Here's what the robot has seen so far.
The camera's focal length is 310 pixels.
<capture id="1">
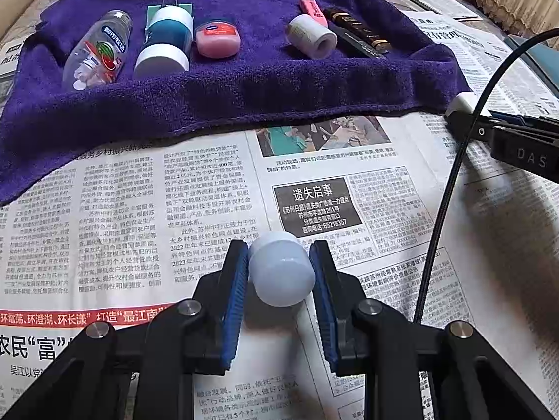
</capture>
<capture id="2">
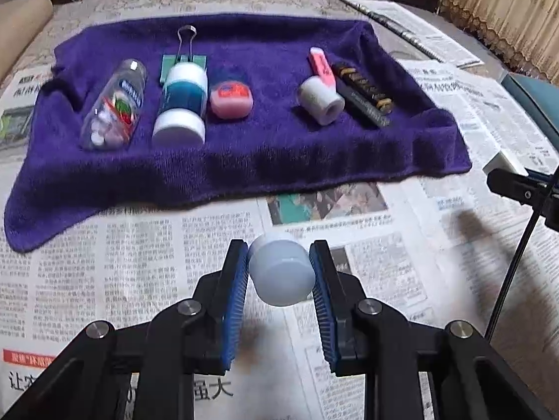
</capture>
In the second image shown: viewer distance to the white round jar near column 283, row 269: 4 in.
